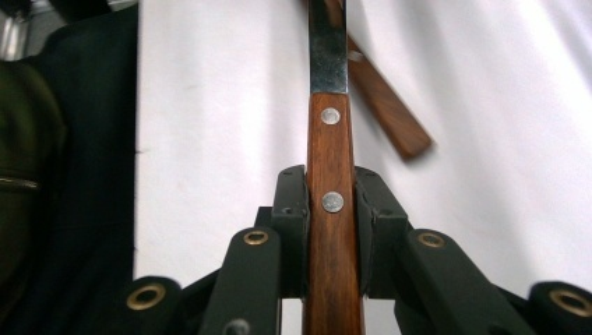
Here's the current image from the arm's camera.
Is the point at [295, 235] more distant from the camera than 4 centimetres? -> Yes.
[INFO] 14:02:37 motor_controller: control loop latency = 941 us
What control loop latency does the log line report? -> 941 us
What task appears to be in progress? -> The gripper appears to be holding or picking up a utensil by its wooden handle.
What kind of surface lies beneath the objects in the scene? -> A white, cloth-like surface
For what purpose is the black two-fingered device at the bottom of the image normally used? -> Grasping and holding objects
